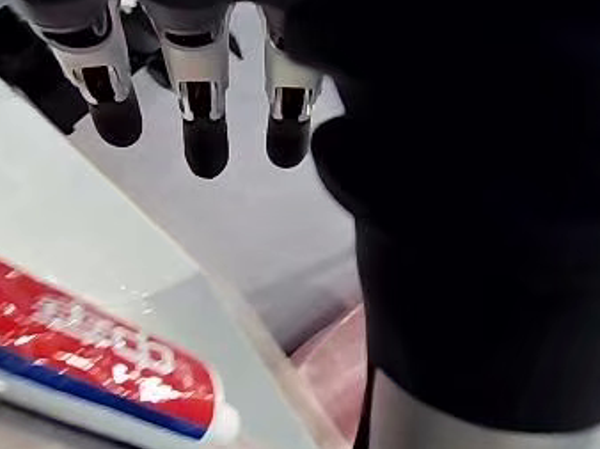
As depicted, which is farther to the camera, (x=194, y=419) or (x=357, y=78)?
(x=194, y=419)

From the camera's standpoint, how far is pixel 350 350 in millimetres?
852

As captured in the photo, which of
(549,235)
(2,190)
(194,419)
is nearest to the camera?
(549,235)

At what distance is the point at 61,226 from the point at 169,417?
1.207 ft

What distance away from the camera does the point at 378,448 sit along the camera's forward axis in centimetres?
7.7

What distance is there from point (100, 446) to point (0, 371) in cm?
4.6

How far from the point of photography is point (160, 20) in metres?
0.118

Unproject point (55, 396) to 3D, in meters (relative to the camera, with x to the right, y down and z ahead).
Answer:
(-0.055, 0.039, 0.117)

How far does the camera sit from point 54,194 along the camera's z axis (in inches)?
17.53

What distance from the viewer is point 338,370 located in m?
0.852

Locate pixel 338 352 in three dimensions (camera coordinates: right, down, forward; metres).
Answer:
(0.059, 0.206, 0.851)

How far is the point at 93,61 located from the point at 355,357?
0.772 meters

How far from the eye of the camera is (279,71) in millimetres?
154

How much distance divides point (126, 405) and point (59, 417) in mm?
16

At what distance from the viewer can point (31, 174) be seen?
1.401 ft

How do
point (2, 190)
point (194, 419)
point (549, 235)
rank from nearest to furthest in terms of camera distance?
1. point (549, 235)
2. point (194, 419)
3. point (2, 190)

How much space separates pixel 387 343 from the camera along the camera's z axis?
66 mm

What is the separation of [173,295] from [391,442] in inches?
19.08

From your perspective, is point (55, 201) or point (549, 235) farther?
point (55, 201)

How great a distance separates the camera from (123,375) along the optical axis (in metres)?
0.129

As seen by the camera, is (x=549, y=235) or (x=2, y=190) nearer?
(x=549, y=235)

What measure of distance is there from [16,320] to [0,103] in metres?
0.352

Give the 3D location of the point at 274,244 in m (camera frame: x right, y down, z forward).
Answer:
(-0.038, 0.029, 0.755)
